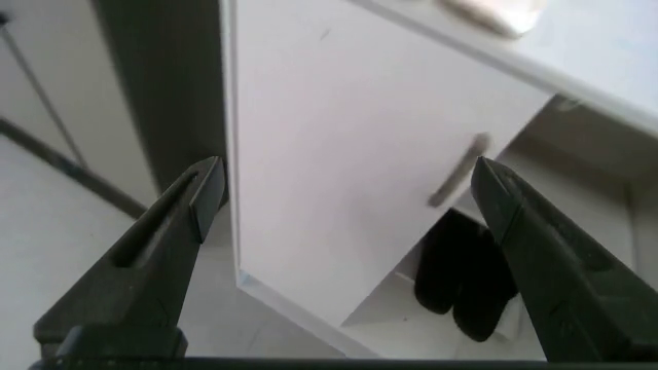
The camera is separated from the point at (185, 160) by 776 millimeters.
